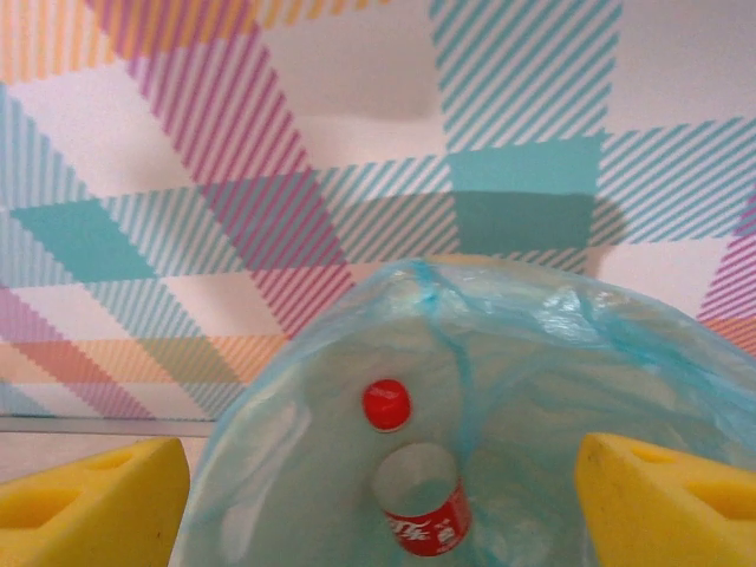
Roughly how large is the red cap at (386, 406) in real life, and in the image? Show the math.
Actual size ~ 3.3 cm
Endpoints: (386, 378), (386, 431)
Size in pixels = 431 - 378 = 53 px
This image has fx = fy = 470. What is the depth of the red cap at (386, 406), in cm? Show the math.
Distance = focal length * actual size / size in pixels = 470 * 3.3 / 53 = 29.3 cm
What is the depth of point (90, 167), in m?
0.323
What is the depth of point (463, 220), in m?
0.318
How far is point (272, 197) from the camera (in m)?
0.324
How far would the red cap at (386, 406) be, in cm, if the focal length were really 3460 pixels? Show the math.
Distance = focal length * actual size / size in pixels = 3460 * 3.3 / 53 = 215.4 cm
